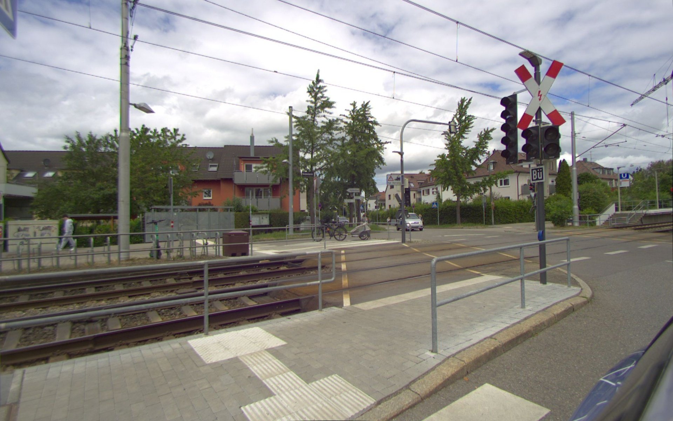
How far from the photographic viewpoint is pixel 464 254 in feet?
37.9

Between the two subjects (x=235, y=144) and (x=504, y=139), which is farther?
(x=235, y=144)

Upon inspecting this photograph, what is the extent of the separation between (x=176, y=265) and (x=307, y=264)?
12.9ft

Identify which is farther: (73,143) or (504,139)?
(73,143)

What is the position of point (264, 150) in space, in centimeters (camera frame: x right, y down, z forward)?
(-813, -648, 4206)

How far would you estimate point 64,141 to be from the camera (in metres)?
24.9

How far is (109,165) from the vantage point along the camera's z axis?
85.9ft

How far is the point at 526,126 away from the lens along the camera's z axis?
670 centimetres

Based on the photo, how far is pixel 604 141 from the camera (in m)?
25.8

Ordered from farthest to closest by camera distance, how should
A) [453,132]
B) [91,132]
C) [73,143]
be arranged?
[453,132] → [91,132] → [73,143]

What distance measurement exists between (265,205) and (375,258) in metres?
26.2

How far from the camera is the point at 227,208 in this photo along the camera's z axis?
2731 centimetres

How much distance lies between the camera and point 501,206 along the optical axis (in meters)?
40.9

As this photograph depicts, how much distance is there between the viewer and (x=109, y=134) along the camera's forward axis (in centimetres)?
2678

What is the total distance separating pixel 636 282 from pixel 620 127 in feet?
78.8

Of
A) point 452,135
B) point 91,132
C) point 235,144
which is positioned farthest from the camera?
point 235,144

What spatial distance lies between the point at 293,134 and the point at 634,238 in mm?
20881

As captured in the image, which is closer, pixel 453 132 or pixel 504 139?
pixel 504 139

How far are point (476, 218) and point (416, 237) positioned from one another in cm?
2369

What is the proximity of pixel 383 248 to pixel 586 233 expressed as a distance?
12.4 meters

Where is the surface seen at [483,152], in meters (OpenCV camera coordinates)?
(15.59, -5.35, 35.90)

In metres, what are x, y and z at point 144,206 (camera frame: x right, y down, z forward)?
(-13.66, 0.00, 25.42)

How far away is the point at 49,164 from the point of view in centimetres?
4238
